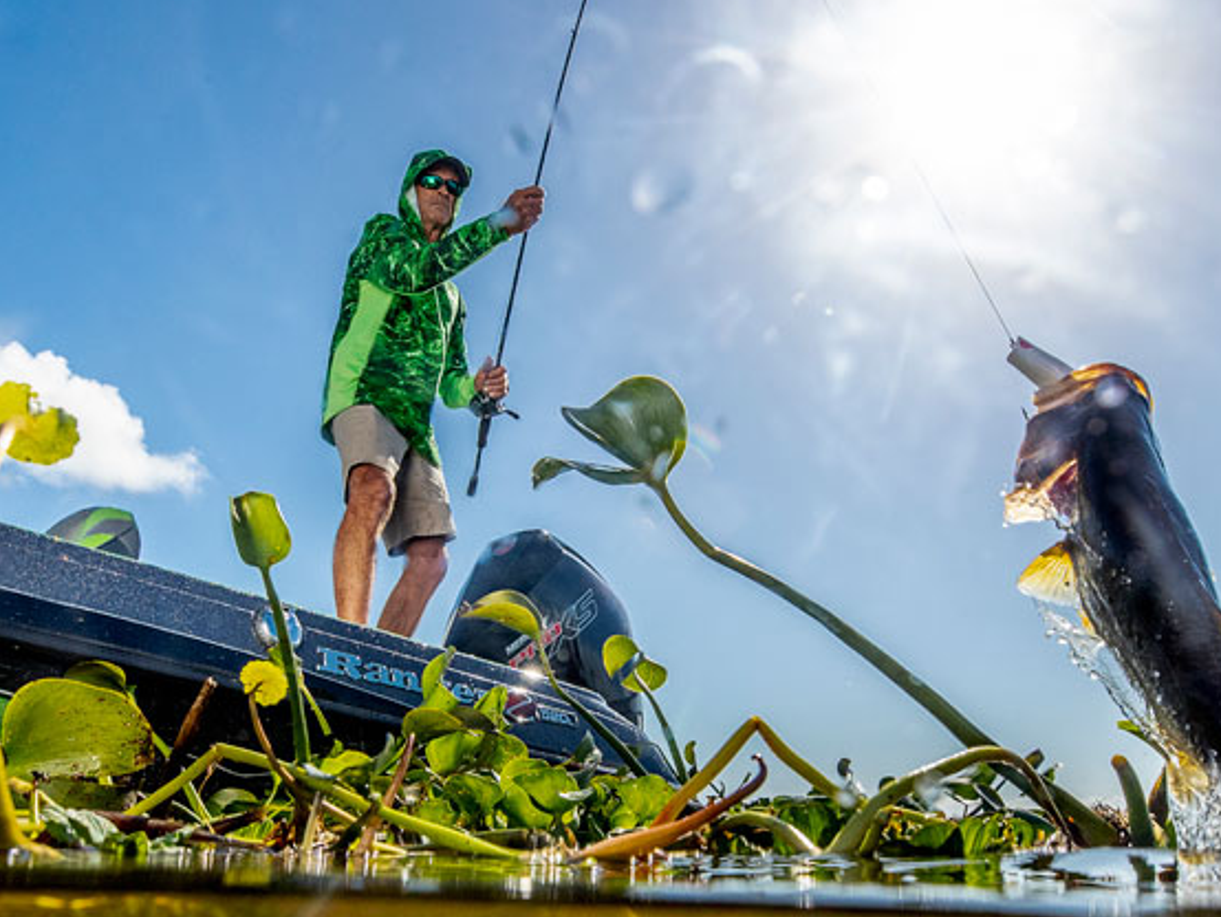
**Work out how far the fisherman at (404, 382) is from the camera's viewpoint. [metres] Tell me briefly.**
The depth of the fisherman at (404, 382) is 3.377 m.

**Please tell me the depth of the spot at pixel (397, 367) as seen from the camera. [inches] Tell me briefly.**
Seen from the camera, the spot at pixel (397, 367) lies at a depth of 133.2 in.

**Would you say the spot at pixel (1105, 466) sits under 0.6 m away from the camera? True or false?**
false

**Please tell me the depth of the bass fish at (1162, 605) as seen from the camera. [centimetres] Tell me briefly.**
The distance between the lens and the bass fish at (1162, 605) is 94.1 cm.

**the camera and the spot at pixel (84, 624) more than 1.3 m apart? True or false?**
true

